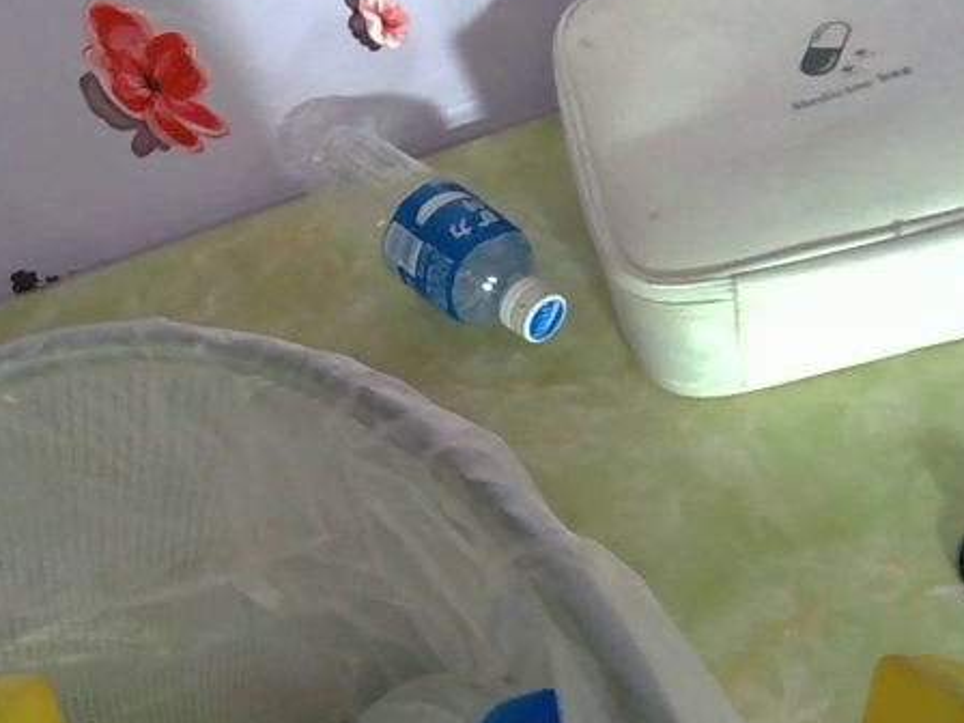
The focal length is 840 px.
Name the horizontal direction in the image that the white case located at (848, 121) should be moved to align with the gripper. left
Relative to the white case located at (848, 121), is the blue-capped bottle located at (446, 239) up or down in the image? down
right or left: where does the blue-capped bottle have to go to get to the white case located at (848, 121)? right
